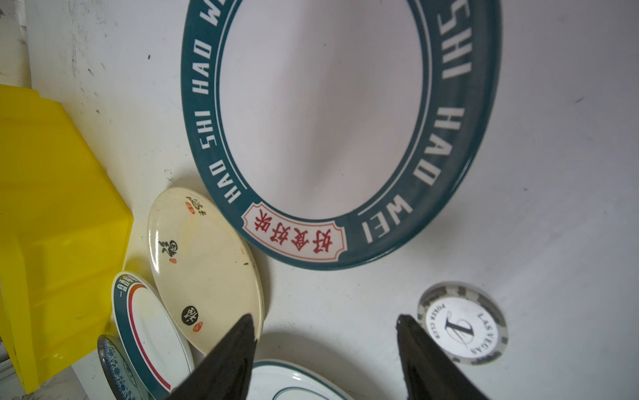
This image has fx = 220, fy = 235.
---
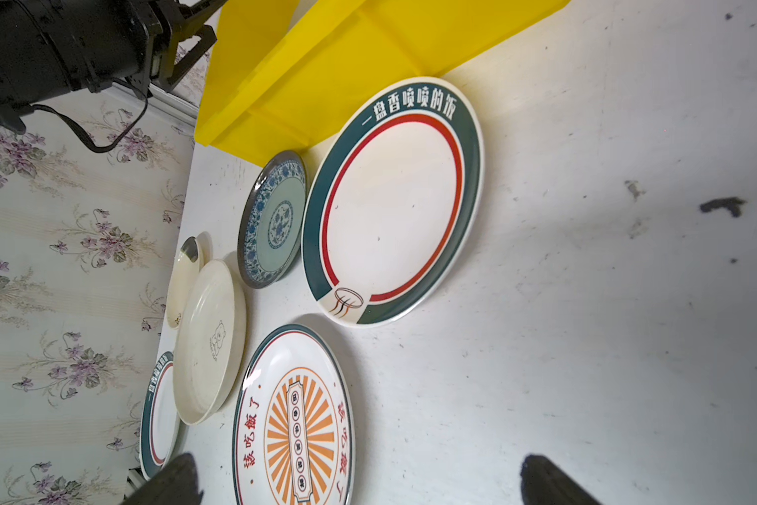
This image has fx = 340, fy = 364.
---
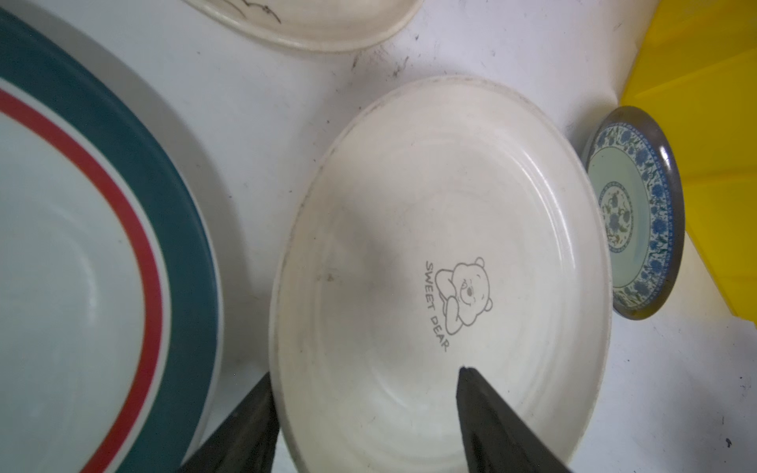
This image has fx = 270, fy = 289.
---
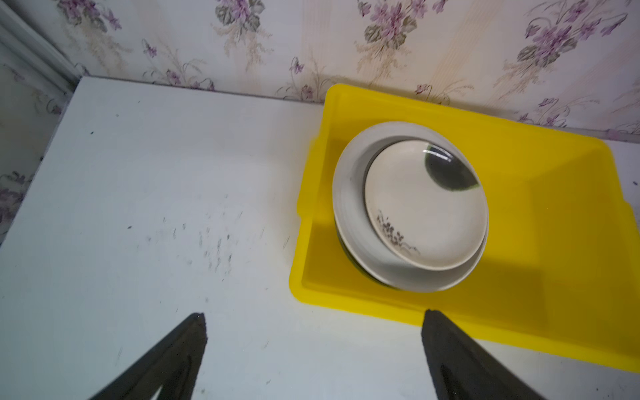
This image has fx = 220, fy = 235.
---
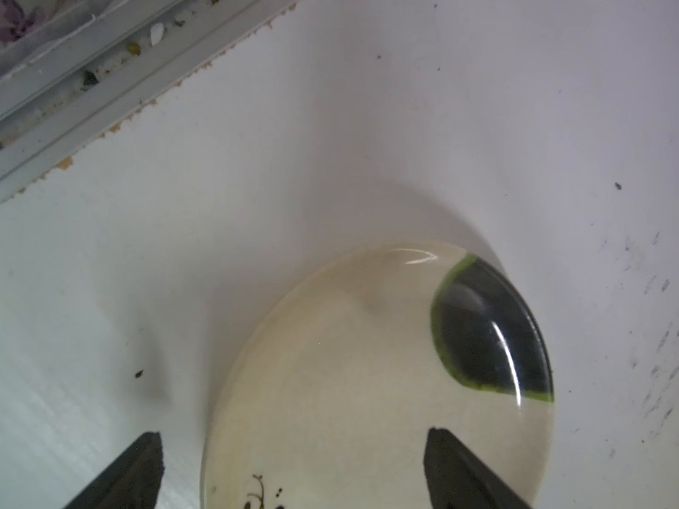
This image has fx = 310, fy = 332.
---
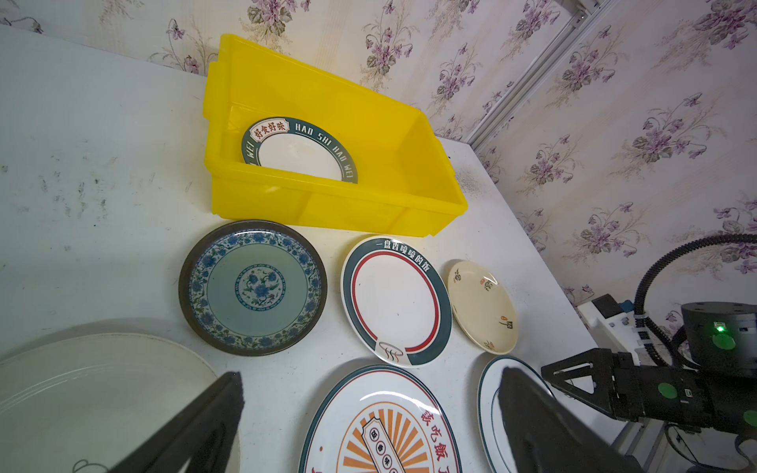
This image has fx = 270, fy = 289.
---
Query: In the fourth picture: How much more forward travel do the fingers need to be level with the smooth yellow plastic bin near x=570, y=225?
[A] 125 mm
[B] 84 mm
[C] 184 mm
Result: [C]
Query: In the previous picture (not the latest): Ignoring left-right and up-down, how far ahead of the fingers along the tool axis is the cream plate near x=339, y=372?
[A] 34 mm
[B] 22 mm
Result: [A]
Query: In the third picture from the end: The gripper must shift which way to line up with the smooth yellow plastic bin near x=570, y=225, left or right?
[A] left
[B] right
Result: [B]
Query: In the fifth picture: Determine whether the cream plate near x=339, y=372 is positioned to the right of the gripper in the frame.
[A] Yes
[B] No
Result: [A]
